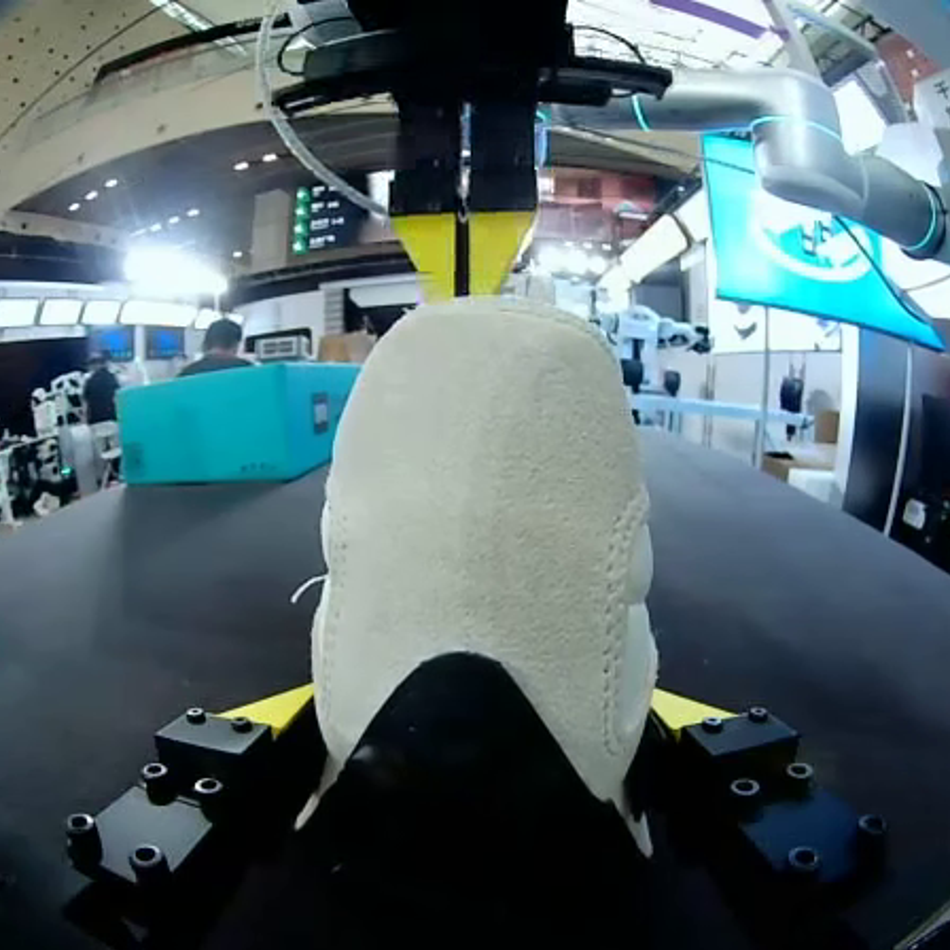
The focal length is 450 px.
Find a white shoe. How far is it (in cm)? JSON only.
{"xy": [486, 514], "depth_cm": 7.1}
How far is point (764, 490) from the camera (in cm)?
47.1
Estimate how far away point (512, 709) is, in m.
0.06
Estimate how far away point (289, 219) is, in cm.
487.0
